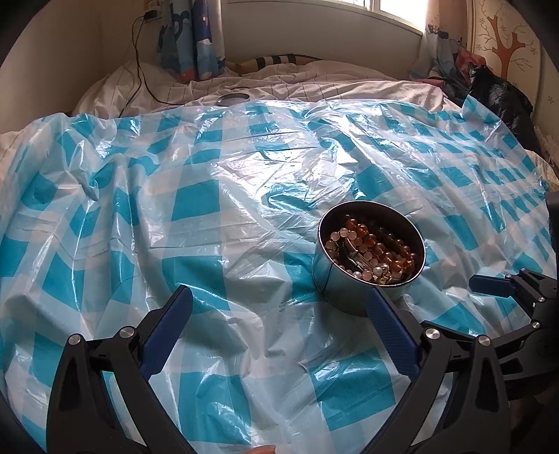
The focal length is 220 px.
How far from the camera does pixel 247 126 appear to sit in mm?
408

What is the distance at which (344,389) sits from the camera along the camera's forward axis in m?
0.115

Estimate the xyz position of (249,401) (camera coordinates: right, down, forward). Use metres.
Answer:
(-0.018, 0.114, 0.105)

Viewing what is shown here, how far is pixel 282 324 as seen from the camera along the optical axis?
0.511ft

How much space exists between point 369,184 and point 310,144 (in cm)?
13.4

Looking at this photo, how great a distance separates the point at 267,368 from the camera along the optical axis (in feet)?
0.424

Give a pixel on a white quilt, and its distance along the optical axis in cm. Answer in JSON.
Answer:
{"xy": [314, 87], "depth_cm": 58.9}

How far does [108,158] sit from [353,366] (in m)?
0.474

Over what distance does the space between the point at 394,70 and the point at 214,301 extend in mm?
1385

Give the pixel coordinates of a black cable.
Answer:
(140, 70)

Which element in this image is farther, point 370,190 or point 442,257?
point 370,190

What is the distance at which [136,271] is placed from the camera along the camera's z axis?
174 mm

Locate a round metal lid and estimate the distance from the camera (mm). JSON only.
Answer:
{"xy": [232, 99], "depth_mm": 556}

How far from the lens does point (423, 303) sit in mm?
158

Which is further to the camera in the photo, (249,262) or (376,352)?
(249,262)

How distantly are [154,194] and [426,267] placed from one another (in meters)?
0.327

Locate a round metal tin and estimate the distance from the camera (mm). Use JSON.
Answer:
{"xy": [335, 283], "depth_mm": 153}

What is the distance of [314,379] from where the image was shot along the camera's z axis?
0.402ft

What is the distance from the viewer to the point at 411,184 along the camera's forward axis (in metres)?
0.248

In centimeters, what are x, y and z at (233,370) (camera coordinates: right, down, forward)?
(-3.2, 10.1, 12.6)

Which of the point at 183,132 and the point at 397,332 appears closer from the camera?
the point at 397,332

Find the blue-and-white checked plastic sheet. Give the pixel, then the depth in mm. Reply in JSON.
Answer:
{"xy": [196, 210], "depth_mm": 219}
